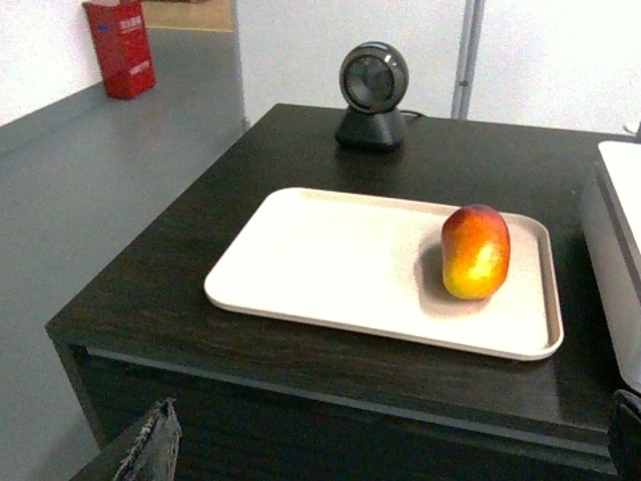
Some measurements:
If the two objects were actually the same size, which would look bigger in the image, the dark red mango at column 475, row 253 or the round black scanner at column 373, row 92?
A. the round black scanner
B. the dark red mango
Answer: B
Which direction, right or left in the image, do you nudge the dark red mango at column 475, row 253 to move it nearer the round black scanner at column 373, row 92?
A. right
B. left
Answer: B
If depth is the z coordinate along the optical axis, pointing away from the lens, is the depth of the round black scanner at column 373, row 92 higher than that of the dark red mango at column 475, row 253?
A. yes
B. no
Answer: A
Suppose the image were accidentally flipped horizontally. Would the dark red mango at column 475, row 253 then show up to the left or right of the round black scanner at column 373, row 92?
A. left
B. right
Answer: A
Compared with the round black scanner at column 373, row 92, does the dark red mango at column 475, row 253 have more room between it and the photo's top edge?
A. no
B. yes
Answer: B
